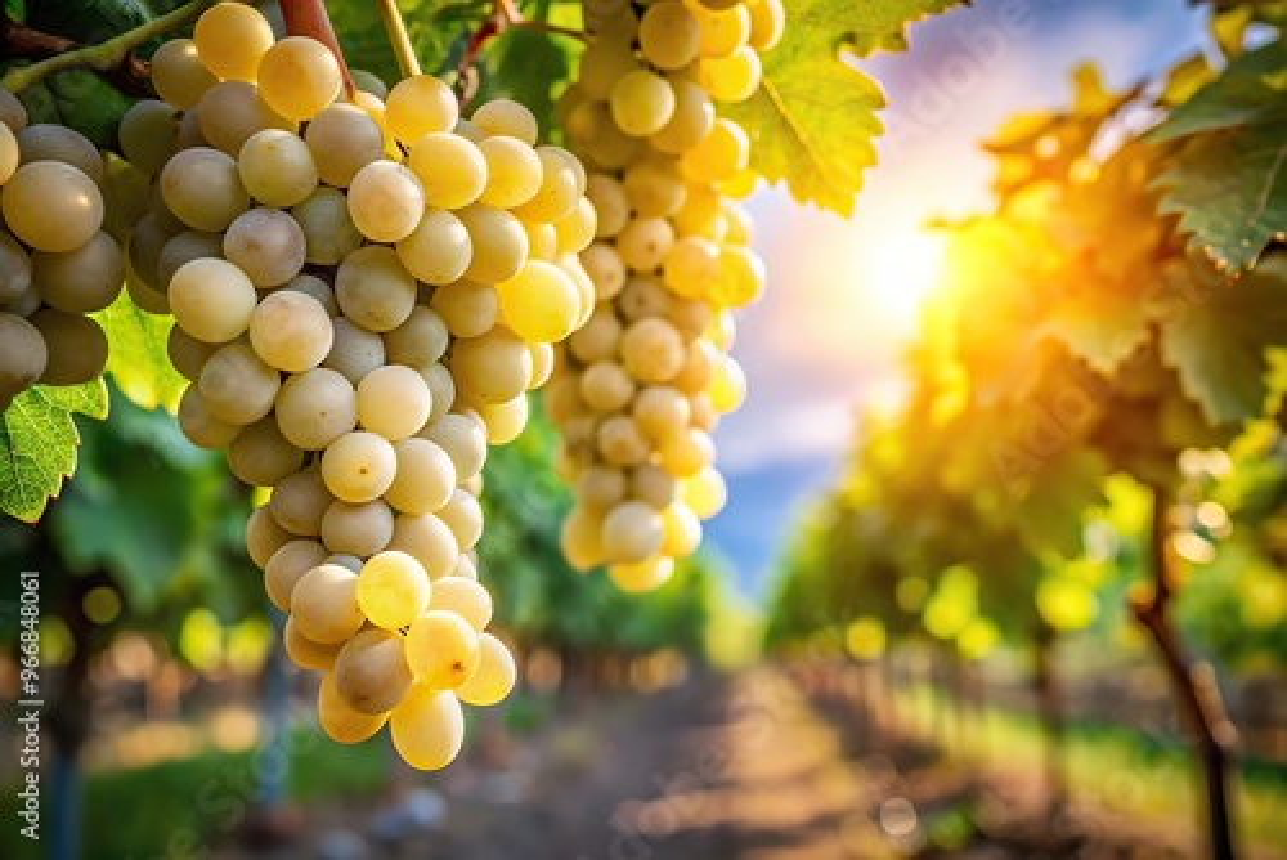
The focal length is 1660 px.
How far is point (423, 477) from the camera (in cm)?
29.8
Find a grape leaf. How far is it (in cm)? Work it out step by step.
Pixel: (142, 356)
Edge pixels: (117, 299), (168, 410)
Size in the image = √((168 - 117)² + (410 - 299)²) = 122 px
Physical size ≈ 2.8 cm
Depth = focal length × physical size / size in the image = 1660 × 2.8 / 122 = 38.1 cm
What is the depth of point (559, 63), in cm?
41.7
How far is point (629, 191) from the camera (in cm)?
37.5
